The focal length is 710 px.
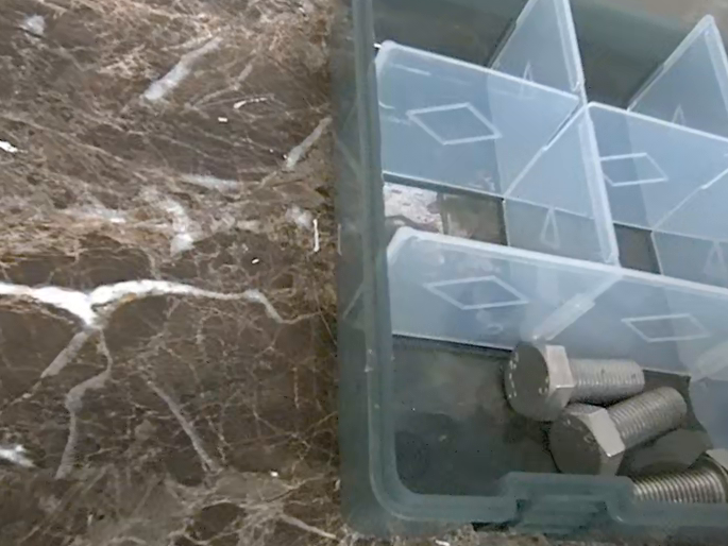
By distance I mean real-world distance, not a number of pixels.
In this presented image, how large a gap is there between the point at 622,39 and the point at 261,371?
0.650 ft

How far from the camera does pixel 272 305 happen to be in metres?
0.239

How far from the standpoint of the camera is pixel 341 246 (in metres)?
0.242

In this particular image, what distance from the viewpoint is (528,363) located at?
0.783ft

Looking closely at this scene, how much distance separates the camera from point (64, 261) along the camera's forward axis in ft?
0.728

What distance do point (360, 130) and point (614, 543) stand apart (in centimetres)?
15.5

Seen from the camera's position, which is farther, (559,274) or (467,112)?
(467,112)

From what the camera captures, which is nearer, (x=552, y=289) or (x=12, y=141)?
(x=552, y=289)

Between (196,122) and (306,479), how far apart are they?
127mm

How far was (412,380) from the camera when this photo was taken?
0.240m

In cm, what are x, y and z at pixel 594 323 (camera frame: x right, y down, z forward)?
(7.6, 1.6, 23.5)

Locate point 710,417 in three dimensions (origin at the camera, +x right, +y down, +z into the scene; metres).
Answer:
(0.129, 0.051, 0.262)

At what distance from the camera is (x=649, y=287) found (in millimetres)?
217

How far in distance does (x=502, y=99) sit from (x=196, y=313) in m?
0.118

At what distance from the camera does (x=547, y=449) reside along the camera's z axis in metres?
0.245

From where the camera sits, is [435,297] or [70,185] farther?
[70,185]

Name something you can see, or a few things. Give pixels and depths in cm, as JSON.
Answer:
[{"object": "containers", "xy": [714, 232], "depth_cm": 27.8}]

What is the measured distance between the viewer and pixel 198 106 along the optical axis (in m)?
0.267
